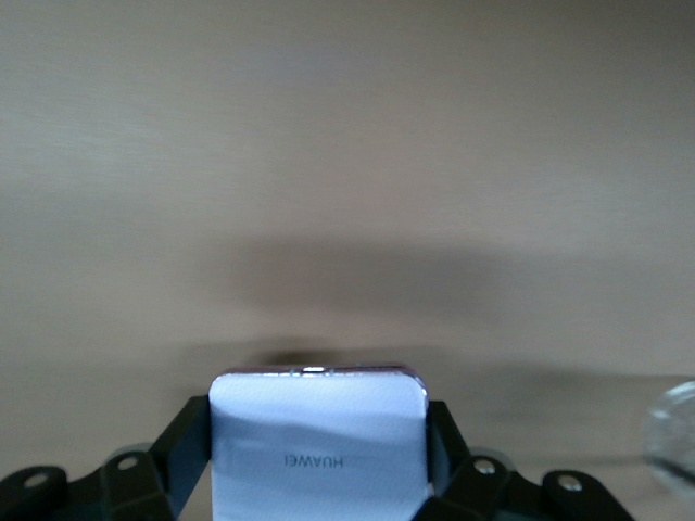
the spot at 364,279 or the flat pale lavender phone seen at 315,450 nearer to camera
The flat pale lavender phone seen at 315,450.

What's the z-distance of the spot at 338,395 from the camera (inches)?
5.4 in.

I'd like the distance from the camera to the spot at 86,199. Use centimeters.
16.9 cm.

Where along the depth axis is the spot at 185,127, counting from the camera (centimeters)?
17.1 cm.

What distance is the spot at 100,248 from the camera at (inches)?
6.8 in.

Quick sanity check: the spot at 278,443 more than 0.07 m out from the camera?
Yes.

